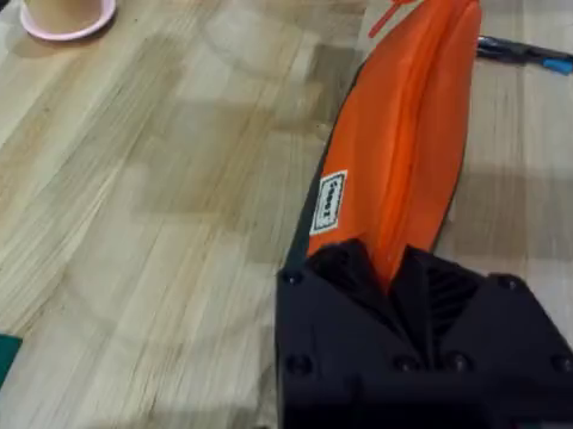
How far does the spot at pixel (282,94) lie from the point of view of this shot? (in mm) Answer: 341 mm
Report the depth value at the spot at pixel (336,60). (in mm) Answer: 362 mm
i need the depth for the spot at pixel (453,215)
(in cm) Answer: 29.1 cm
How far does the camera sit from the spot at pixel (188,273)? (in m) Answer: 0.263 m
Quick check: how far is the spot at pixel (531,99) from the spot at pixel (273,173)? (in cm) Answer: 21.3 cm
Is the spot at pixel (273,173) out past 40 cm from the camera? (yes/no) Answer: no
